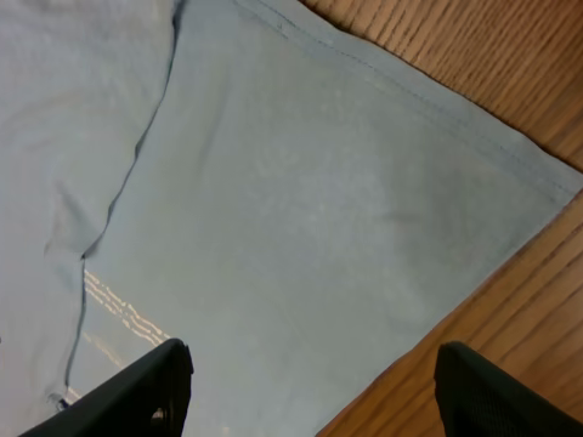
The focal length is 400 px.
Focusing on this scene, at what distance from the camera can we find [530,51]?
5.76 inches

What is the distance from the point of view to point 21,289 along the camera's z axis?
0.375 meters

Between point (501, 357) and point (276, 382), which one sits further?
point (276, 382)

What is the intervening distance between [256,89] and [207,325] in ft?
0.559

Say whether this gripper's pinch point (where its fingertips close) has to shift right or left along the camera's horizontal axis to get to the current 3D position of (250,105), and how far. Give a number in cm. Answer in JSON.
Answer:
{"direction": "left", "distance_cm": 2.6}

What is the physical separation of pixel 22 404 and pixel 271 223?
44.1 cm

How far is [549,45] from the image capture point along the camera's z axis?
0.469 ft

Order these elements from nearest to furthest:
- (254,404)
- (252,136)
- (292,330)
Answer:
(252,136) < (292,330) < (254,404)

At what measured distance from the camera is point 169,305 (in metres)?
0.293

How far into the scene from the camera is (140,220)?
273 millimetres

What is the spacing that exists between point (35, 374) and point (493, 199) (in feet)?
1.562

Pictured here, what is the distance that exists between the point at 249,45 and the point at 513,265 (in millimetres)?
165

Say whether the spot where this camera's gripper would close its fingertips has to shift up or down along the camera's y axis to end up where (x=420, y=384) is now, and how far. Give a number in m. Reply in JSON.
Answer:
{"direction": "down", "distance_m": 0.062}

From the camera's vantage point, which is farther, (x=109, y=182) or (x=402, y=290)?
(x=109, y=182)

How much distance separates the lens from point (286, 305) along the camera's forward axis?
9.69 inches

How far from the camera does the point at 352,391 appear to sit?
9.81 inches

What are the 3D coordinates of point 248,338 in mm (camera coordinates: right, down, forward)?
(-29, 82, 272)

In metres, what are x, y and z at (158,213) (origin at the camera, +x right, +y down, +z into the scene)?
(-0.087, -0.004, 0.264)

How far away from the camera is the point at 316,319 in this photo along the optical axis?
240mm

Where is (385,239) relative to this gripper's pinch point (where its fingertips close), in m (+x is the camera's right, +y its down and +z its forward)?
(0.044, -0.023, 0.107)

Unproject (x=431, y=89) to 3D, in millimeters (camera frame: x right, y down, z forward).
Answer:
(61, -56, 166)

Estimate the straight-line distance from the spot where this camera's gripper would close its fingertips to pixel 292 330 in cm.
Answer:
16.2

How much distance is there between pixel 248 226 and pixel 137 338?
0.162 metres

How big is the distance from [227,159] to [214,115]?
25 mm

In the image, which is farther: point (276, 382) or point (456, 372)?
point (276, 382)

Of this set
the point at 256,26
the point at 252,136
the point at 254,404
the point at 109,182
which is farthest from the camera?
the point at 254,404

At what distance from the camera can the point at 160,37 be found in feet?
0.700
